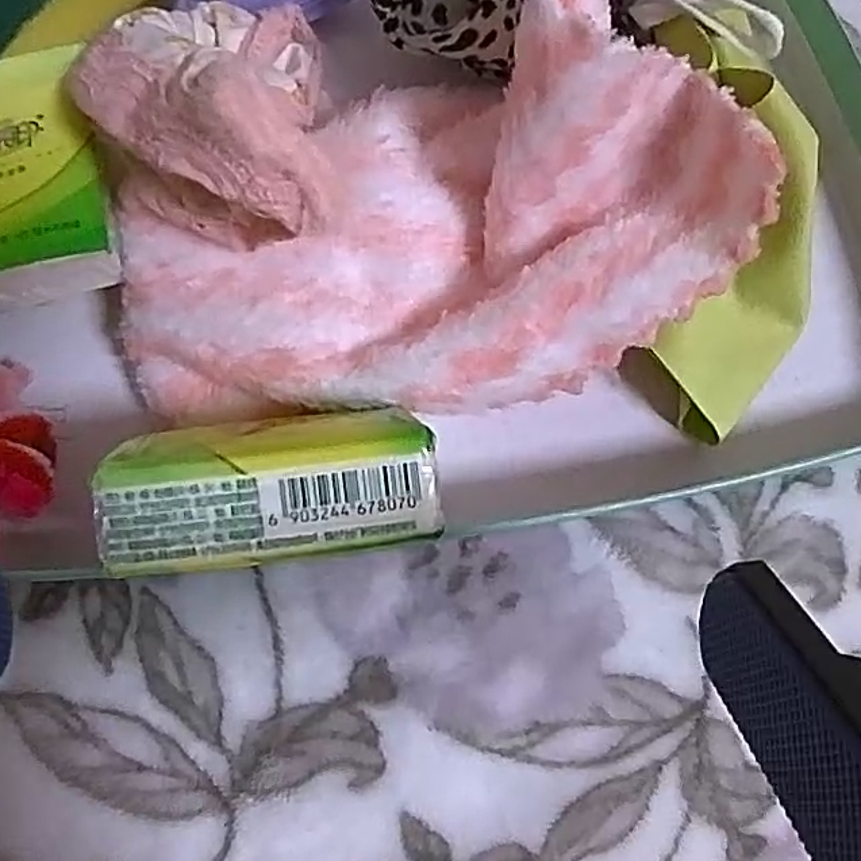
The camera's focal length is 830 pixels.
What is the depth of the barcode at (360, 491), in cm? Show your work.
Real span ≈ 2.6 cm
Endpoints: (277, 501), (422, 484)
Apparent span = √((422 - 277)² + (501 - 484)²) = 146 px
Depth = focal length · real span / apparent span = 830 · 2.6 / 146 = 14.8 cm
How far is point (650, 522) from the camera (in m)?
0.19
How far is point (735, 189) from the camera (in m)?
0.17
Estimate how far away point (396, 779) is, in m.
0.17
